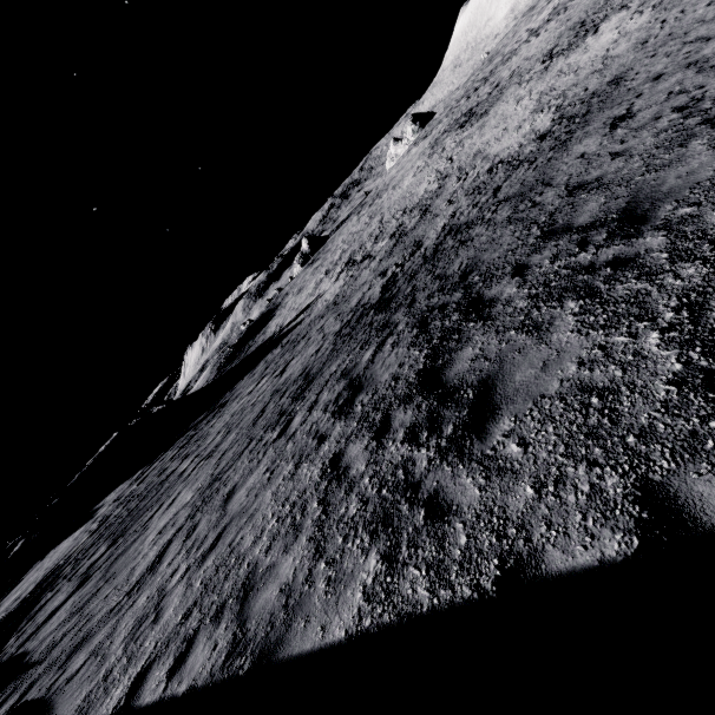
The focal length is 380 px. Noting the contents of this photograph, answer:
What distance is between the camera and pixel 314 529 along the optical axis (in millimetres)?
5264

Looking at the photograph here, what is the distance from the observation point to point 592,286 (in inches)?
203

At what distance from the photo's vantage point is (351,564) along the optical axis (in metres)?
4.17

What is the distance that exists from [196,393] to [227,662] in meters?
45.6

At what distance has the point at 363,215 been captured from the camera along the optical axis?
63583mm

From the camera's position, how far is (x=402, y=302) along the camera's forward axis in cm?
1201

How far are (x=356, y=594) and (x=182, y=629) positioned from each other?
361cm

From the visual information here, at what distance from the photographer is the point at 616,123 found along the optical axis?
34.3ft

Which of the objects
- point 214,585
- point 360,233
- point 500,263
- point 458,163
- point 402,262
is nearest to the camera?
point 214,585

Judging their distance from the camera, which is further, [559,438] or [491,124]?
[491,124]

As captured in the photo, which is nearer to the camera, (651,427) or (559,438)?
(651,427)

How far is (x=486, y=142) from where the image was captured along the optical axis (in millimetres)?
25353

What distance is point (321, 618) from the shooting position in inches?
151

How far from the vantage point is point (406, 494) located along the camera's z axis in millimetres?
4444

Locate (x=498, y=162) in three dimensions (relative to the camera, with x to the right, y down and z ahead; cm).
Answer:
(714, -988, 1919)

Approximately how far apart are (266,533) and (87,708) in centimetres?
363

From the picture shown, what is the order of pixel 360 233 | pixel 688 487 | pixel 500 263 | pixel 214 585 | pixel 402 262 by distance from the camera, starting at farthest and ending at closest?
pixel 360 233, pixel 402 262, pixel 500 263, pixel 214 585, pixel 688 487

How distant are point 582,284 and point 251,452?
889 cm

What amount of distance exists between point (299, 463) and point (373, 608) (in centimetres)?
429

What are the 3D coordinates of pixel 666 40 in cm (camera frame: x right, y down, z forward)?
(1050, -1078, 1297)

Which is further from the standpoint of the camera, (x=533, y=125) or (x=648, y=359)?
(x=533, y=125)

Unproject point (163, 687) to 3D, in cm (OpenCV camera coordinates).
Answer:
(-248, 422, 479)

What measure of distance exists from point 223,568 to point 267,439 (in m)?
4.49
